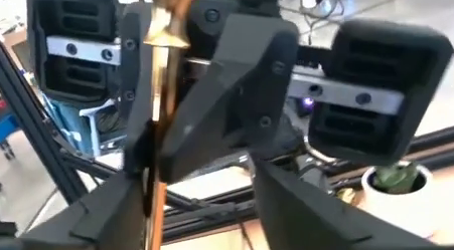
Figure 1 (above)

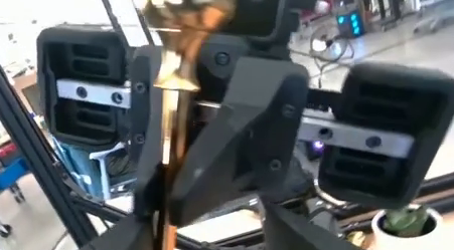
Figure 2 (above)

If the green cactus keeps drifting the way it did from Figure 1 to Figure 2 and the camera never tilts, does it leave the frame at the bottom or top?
bottom
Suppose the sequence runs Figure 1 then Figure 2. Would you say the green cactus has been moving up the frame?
no
